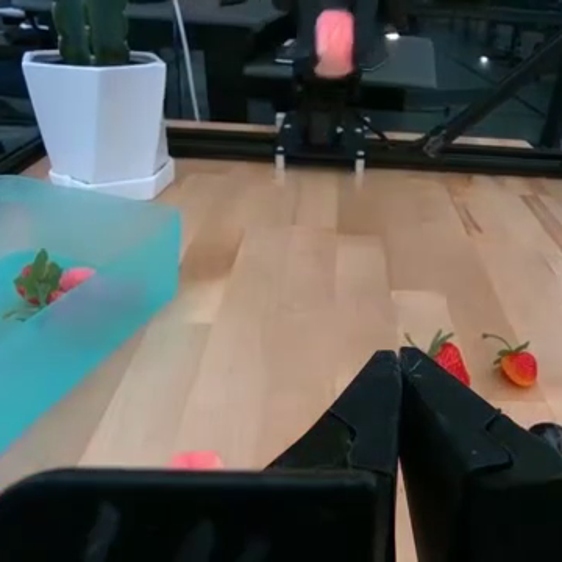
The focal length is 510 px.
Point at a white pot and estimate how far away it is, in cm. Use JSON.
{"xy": [99, 102], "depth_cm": 49.1}
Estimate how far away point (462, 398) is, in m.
0.079
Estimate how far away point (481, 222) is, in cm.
58.5
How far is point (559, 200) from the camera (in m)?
0.660
